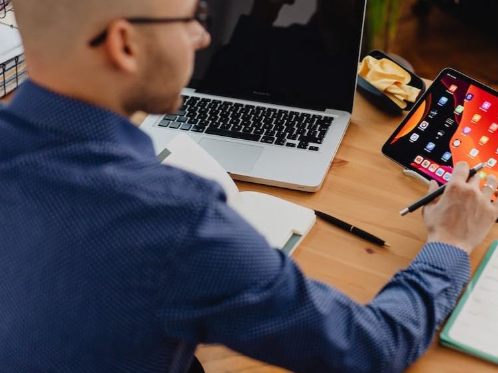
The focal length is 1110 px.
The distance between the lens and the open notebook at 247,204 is 1.6 m.
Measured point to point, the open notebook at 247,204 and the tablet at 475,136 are 0.4 m apart.
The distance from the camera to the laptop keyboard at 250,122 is 1.8 m.
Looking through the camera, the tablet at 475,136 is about 1.7 m away.
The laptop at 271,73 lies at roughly 1.8 m from the camera.
